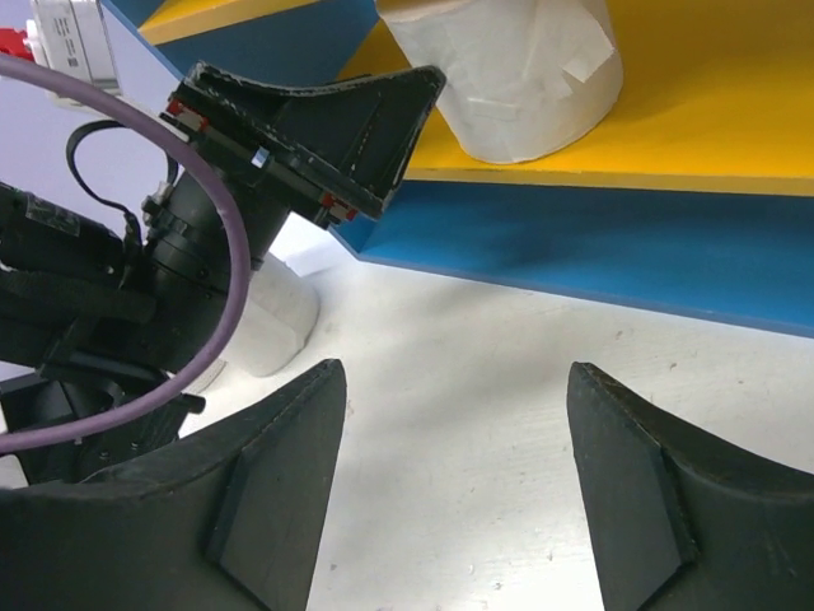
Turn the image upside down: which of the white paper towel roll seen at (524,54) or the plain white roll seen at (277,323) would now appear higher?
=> the plain white roll
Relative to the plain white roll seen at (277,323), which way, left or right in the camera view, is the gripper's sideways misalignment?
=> right
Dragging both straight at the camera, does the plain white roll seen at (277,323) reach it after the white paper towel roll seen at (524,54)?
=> yes
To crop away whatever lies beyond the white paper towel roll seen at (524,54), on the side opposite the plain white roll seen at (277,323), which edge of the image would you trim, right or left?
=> right
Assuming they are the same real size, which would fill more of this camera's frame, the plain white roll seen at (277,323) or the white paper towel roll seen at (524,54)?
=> the white paper towel roll
